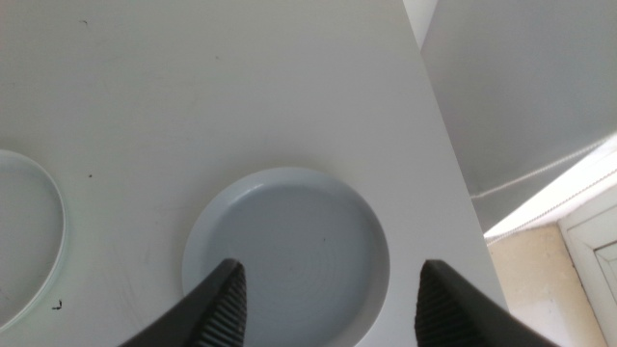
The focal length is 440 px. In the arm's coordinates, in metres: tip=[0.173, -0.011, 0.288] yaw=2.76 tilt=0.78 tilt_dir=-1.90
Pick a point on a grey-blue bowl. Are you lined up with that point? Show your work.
Grey-blue bowl: pixel (287, 253)
Going straight down, the gripper lands at: (334, 344)
Offset right in the picture ≈ -0.042 m
Offset up in the picture ≈ 0.080 m
Picture right, in the arm's axes = (cos(yaw), sin(yaw)) = (cos(2.76), sin(2.76)) = (-0.928, 0.372)
Picture up, in the arm's axes = (-sin(yaw), cos(yaw)) = (-0.372, -0.928)
Move = offset right · picture right + offset up · picture up = -0.042 · (-0.928, 0.372) + 0.080 · (-0.372, -0.928) = (0.009, -0.090) m
Goal = tip + move = (0.173, -0.011) + (0.009, -0.090) = (0.182, -0.101) m
Length of the move = √(0.009² + (-0.090)²) = 0.090 m
Lined up (within 0.02 m)? 0.090 ≥ 0.02, so no
